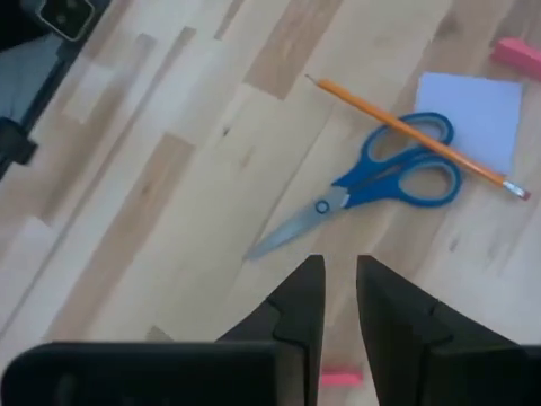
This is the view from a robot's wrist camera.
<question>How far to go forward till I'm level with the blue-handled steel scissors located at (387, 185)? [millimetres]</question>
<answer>176 mm.</answer>
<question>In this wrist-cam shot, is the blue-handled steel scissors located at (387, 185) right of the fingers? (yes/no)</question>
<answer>Yes.</answer>
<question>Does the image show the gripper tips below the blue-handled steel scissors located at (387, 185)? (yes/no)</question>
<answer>Yes.</answer>
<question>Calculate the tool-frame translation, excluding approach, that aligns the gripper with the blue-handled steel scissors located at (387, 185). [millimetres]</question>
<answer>Right: 52 mm; down: 30 mm.</answer>
